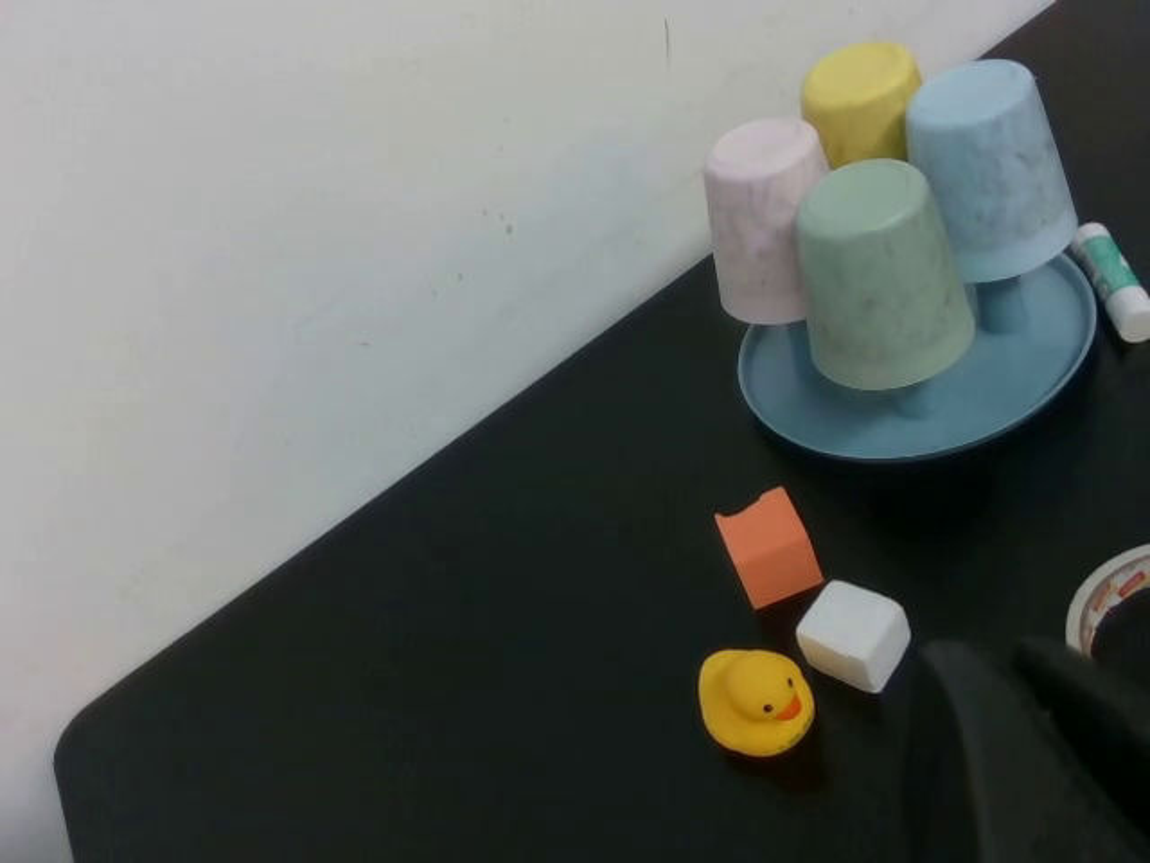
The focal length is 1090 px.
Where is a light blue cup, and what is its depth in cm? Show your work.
Pixel: (994, 171)
Opposite edges: (956, 69), (1021, 273)
Size in the image = sqrt((1021 - 956)**2 + (273 - 69)**2) = 214 px
Real size ~ 9.8 cm
Distance = focal length * real size / size in the image = 1090 * 9.8 / 214 = 49.9 cm
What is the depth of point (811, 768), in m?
0.435
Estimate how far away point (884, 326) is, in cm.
47.2
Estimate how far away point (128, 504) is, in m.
0.610
